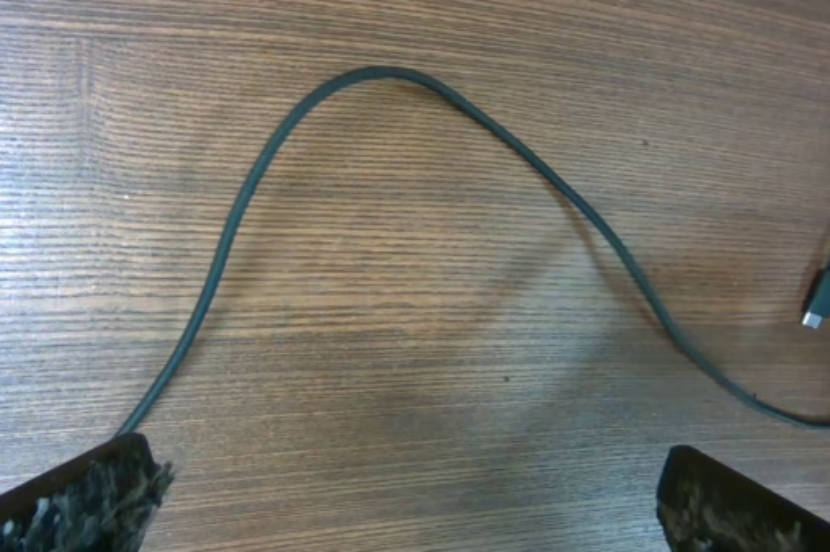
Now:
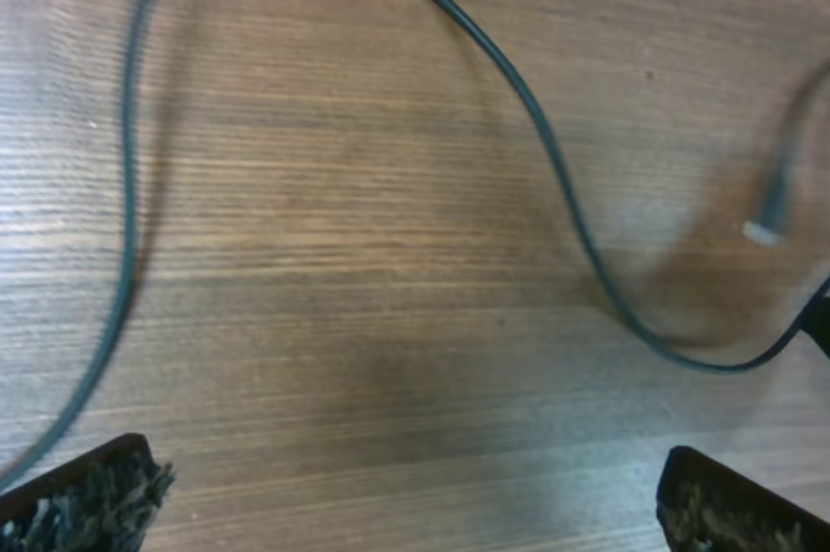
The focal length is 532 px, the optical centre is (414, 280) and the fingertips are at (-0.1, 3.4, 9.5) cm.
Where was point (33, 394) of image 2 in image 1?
[58, 448]
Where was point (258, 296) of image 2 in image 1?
[274, 355]
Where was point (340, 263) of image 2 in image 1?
[352, 323]
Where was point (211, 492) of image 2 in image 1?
[224, 545]
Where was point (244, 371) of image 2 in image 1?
[258, 427]
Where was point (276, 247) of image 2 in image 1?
[292, 308]
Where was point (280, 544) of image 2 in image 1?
out of view
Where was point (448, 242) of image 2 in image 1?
[455, 302]
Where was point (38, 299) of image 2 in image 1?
[68, 358]
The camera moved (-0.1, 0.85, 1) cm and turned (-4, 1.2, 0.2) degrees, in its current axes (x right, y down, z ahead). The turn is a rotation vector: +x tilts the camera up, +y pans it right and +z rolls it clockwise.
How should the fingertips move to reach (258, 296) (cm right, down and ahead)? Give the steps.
In image 1: (274, 355)
Lens distortion: small
Without the rotation = (274, 355) rotated by (4, -1.2, -0.2) degrees = (263, 318)
Shift in y = 318 - 296 = 22 px
Pixels from centre = 318 - 280 = 38 px
Depth = (focal length · move down - pixels from centre · move ahead) / shift = (532 · 0.85 - 38 · 1) / 22 = (452.2 - 38) / 22 = 414.2 / 22 = 18.8 cm
Right of the camera = (x - centre x) · depth / focal length = (258 - 414) · 18.8 / 532 = -5.5 cm
Down from the camera = (y - centre y) · depth / focal length = (296 - 280) · 18.8 / 532 = 0.6 cm
From the fingertips = (right, down, depth) - fingertips = (-5.5, 0.6, 18.8) - (-0.1, 3.4, 9.5) = (-5.4, -2.8, 9.3) cm
Would closing now pinch that exact spot? no
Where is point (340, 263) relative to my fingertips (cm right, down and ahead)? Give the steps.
In image 1: (352, 323)
Lens distortion: small
Without the rotation = (352, 323) rotated by (4, -1.2, -0.2) degrees = (341, 286)
Shift in y = 286 - 263 = 23 px
Pixels from centre = 286 - 280 = 6 px
Depth = (focal length · move down - pixels from centre · move ahead) / shift = (532 · 0.85 - 6 · 1) / 23 = (452.2 - 6) / 23 = 446.2 / 23 = 19.4 cm
Right of the camera = (x - centre x) · depth / focal length = (340 - 414) · 19.4 / 532 = -2.7 cm
Down from the camera = (y - centre y) · depth / focal length = (263 - 280) · 19.4 / 532 = -0.6 cm
From the fingertips = (right, down, depth) - fingertips = (-2.7, -0.6, 19.4) - (-0.1, 3.4, 9.5) = (-2.6, -4.0, 9.9) cm
Would closing now pinch that exact spot? no
